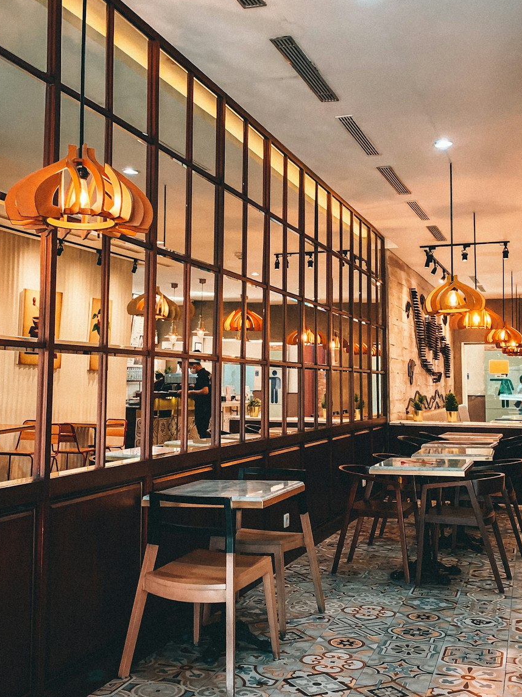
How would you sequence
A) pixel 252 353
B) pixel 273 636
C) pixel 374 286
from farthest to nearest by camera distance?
pixel 374 286, pixel 252 353, pixel 273 636

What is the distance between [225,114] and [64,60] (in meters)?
1.36

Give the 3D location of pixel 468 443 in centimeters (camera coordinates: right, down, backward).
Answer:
(215, 97, -731)

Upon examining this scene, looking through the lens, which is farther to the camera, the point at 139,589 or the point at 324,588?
the point at 324,588

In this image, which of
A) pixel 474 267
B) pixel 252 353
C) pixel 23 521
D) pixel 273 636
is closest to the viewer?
pixel 23 521

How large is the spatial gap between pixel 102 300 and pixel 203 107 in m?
1.89

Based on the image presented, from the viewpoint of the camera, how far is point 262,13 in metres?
3.79

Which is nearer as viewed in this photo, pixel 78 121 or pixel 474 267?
pixel 78 121

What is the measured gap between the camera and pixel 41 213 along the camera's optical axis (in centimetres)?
244

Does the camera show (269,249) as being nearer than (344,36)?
No

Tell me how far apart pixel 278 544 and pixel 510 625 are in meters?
1.51

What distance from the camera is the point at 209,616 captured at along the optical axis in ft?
13.3

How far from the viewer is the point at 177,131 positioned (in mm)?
4213

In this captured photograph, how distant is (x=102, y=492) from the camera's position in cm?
334

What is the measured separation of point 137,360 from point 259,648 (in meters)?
1.63

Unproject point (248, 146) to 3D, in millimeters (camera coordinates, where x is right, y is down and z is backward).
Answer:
(-95, -1505, -5185)

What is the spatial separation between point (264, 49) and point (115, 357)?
2.10 m

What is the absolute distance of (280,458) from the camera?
5.61 metres

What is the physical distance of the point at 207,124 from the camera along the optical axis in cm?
461

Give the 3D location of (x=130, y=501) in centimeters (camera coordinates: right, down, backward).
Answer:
(-66, 77, -356)

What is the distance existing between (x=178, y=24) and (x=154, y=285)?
1.49 metres

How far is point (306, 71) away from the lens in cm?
450

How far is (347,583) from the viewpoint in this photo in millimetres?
5047
